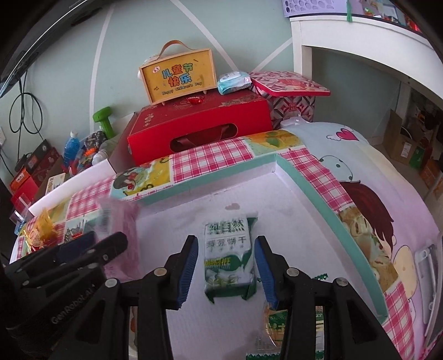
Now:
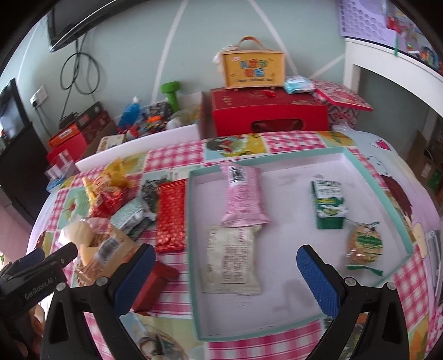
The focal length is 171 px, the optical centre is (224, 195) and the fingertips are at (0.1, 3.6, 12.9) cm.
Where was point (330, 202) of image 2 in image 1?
[224, 262]
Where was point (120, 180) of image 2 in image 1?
[47, 232]
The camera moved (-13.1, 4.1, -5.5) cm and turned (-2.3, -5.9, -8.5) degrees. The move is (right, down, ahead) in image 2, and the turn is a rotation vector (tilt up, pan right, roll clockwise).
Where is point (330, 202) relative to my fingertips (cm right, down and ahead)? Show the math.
Match in image 1: (224, 262)
Lens distortion: too large to triangulate
Estimated depth ~ 19.2 cm
Right of the camera ~ 13.8 cm
Down from the camera ~ 0.9 cm
Offset = (right, down, depth) - fingertips = (13.8, 0.9, 19.2) - (0.1, 3.6, 12.9) = (13.7, -2.7, 6.3) cm
Would the fingertips close on that exact spot? no
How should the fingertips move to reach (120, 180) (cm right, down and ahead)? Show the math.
Match in image 1: (47, 232)
Lens distortion: too large to triangulate
Estimated depth ~ 27.3 cm
Right of the camera ~ -19.2 cm
Down from the camera ~ -2.7 cm
Offset = (right, down, depth) - fingertips = (-19.2, -2.7, 27.3) - (0.1, 3.6, 12.9) = (-19.3, -6.3, 14.4) cm
Would the fingertips close on that exact spot? no
